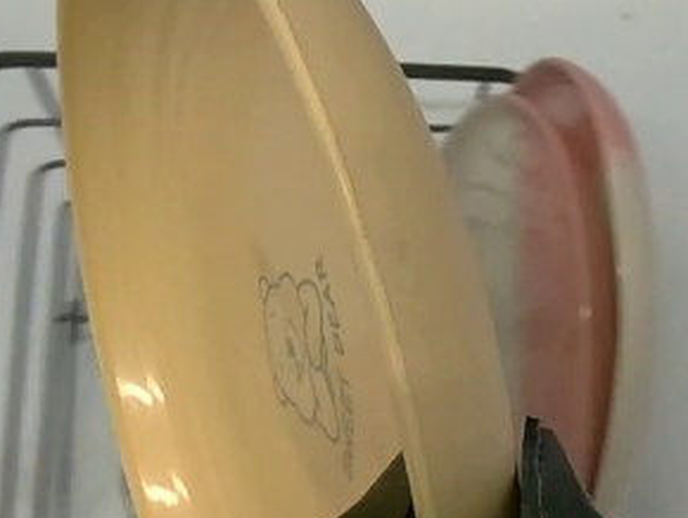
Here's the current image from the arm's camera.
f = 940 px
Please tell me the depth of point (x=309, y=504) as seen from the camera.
~203 mm
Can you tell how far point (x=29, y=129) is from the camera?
~539 mm
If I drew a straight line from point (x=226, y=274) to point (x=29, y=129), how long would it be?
~349 mm
